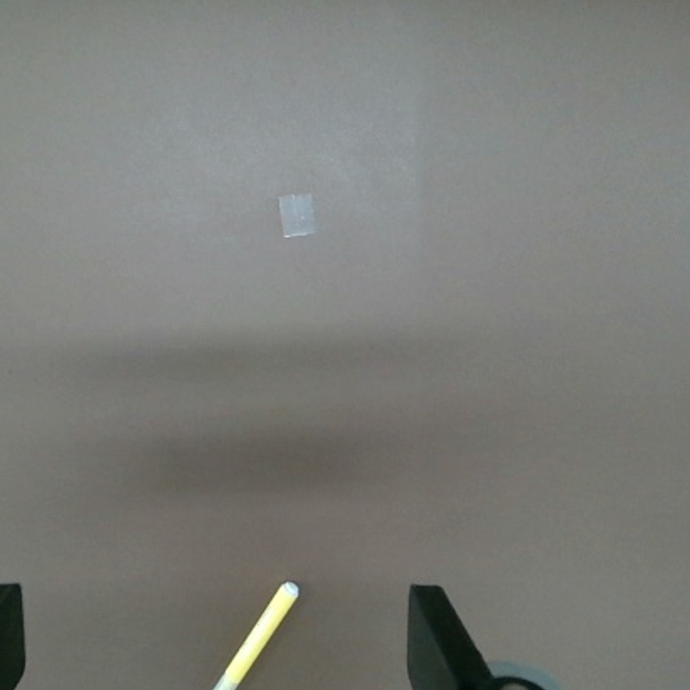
Q1. Along the approach vector, what's the offset from the TCP to the yellow pen at (253, 650)?
(a) 17.2cm
(b) 35.3cm
A1. (b)

Q2. How far left or right should I steer the arm to line up with the yellow pen at (253, 650)?
A2. 0.6cm right

Q3. How far vertically does the yellow pen at (253, 650) sit from the gripper's forward line, in the gripper's own frame?
(a) 21.5cm up
(b) 21.5cm down
A3. (b)

